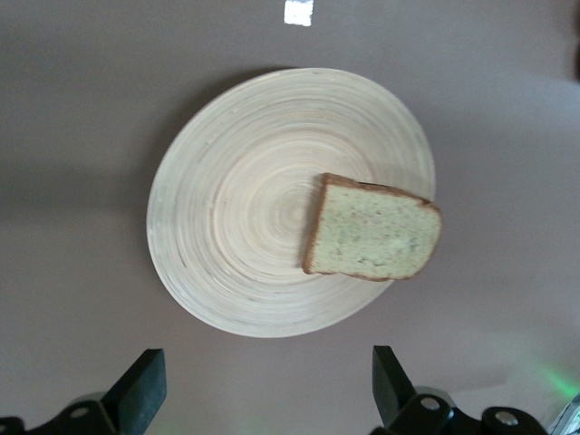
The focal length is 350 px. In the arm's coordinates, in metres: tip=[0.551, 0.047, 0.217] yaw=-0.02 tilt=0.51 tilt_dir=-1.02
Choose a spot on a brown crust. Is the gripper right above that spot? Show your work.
Brown crust: at (329, 178)
Spot straight below the gripper: (218, 186)
Error right in the image ≈ 0.111 m
Error up in the image ≈ -0.005 m (measured in the arm's xy plane; from this camera angle, the point appears above the landing spot)
Image right, in the arm's axes = (cos(yaw), sin(yaw)) = (cos(-0.02), sin(-0.02)) = (1.000, -0.020)
Image up, in the arm's axes = (-sin(yaw), cos(yaw)) = (0.020, 1.000)
Move = error right × image right + error up × image up = 0.111 × (1.000, -0.020) + (-0.005) × (0.020, 1.000) = (0.111, -0.007) m
New position = tip + move = (0.551, 0.047) + (0.111, -0.007) = (0.662, 0.040) m
Length of the move = √(0.111² + (-0.007)²) = 0.111 m
Lined up (within 0.02 m)? 0.111 ≥ 0.02, so no
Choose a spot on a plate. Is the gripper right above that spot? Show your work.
Plate: at (232, 198)
Spot straight below the gripper: (218, 186)
Error right in the image ≈ 0.012 m
Error up in the image ≈ -0.018 m
Image right, in the arm's axes = (cos(yaw), sin(yaw)) = (cos(-0.02), sin(-0.02)) = (1.000, -0.020)
Image up, in the arm's axes = (-sin(yaw), cos(yaw)) = (0.020, 1.000)
Move = error right × image right + error up × image up = 0.012 × (1.000, -0.020) + (-0.018) × (0.020, 1.000) = (0.012, -0.018) m
New position = tip + move = (0.551, 0.047) + (0.012, -0.018) = (0.563, 0.029) m
Length of the move = √(0.012² + (-0.018)²) = 0.022 m
Lined up (within 0.02 m)? 0.022 ≥ 0.02, so no
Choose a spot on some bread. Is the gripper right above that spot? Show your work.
Bread: at (375, 233)
Spot straight below the gripper: (218, 186)
Error right in the image ≈ 0.160 m
Error up in the image ≈ -0.069 m
Image right, in the arm's axes = (cos(yaw), sin(yaw)) = (cos(-0.02), sin(-0.02)) = (1.000, -0.020)
Image up, in the arm's axes = (-sin(yaw), cos(yaw)) = (0.020, 1.000)
Move = error right × image right + error up × image up = 0.160 × (1.000, -0.020) + (-0.069) × (0.020, 1.000) = (0.159, -0.072) m
New position = tip + move = (0.551, 0.047) + (0.159, -0.072) = (0.710, -0.025) m
Length of the move = √(0.159² + (-0.072)²) = 0.175 m
Lined up (within 0.02 m)? 0.175 ≥ 0.02, so no
